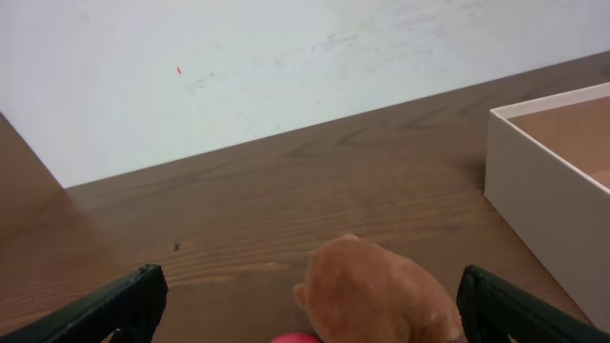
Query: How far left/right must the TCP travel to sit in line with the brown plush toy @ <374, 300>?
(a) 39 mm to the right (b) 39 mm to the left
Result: a
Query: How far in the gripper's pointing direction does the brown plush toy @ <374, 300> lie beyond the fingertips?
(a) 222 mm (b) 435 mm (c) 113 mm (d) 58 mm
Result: d
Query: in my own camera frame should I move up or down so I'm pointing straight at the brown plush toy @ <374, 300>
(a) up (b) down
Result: b
